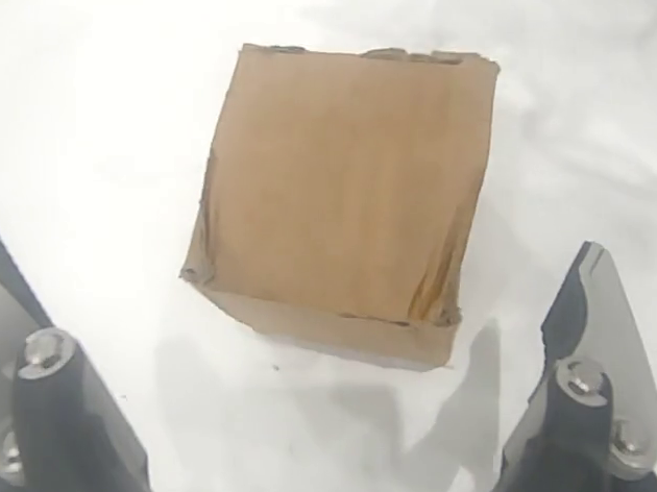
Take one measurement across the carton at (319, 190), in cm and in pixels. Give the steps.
Actual size ≈ 7.4 cm
Edge pixels: (205, 170), (473, 217)
Size in pixels = sqrt((473 - 205)^2 + (217 - 170)^2) = 272 px
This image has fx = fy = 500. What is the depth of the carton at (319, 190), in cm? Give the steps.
Depth = focal length * actual size / size in pixels = 500 * 7.4 / 272 = 13.6 cm
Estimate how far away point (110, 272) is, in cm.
23.4
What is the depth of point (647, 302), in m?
0.189
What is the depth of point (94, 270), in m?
0.236
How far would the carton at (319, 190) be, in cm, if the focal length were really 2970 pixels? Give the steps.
Depth = focal length * actual size / size in pixels = 2970 * 7.4 / 272 = 80.8 cm
